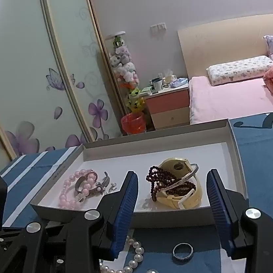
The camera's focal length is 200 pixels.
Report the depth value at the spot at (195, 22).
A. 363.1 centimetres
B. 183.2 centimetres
B.
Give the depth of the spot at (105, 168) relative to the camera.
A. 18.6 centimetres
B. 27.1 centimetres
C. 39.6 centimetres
C.
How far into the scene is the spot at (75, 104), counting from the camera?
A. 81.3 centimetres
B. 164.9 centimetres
B.
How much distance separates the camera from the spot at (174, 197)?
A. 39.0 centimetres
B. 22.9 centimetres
B.
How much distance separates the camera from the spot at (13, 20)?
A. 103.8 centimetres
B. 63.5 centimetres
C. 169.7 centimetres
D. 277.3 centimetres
A.
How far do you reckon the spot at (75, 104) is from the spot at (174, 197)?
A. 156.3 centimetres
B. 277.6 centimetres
A.
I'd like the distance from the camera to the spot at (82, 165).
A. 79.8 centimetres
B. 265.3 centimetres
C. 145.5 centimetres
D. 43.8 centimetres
D.
